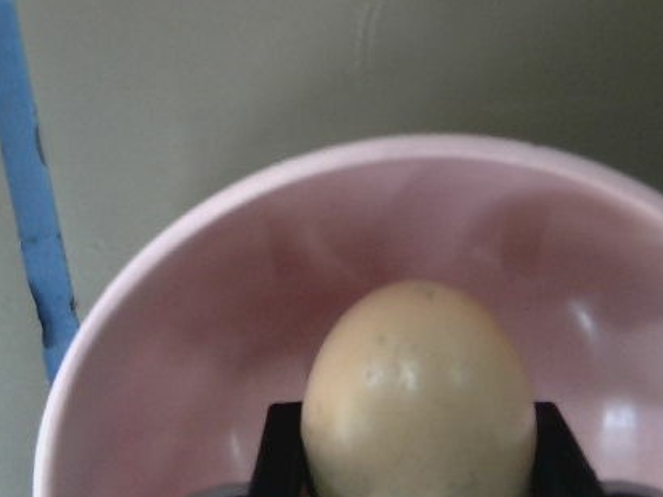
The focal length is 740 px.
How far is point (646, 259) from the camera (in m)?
0.134
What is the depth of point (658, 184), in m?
0.168
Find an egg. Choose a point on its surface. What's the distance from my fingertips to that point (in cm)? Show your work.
Where the fingertips would meet: at (411, 446), depth ≈ 16.0 cm
Egg: at (419, 410), depth ≈ 12.7 cm
Ahead = object depth − fingertip depth = 12.7 − 16.0 = -3.3 cm
Right of the fingertips ≈ -0.1 cm
Down from the fingertips ≈ -1.8 cm
Distance = √(ahead² + right² + down²) = √((-3.3)² + (-0.1)² + (-1.8)²) = 3.8 cm
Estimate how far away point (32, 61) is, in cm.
16.7
